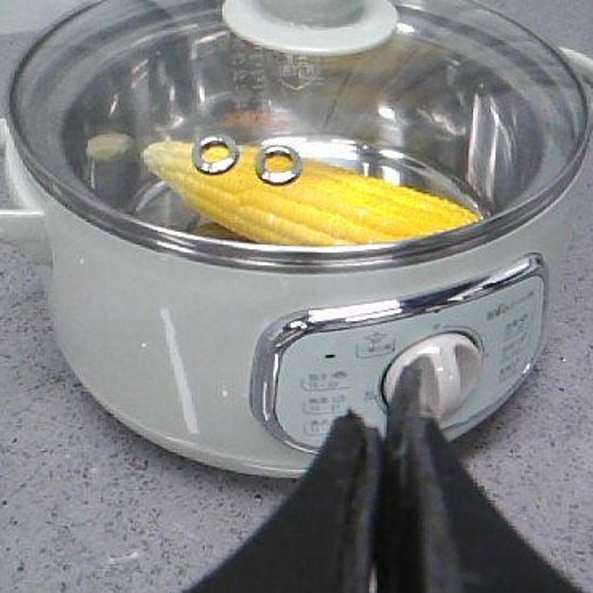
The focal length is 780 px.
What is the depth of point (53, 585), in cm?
30.4
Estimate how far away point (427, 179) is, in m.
0.421
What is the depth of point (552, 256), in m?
0.307
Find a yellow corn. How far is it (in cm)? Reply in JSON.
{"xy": [333, 208], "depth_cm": 34.2}
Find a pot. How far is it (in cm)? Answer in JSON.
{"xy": [226, 349], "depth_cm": 27.3}
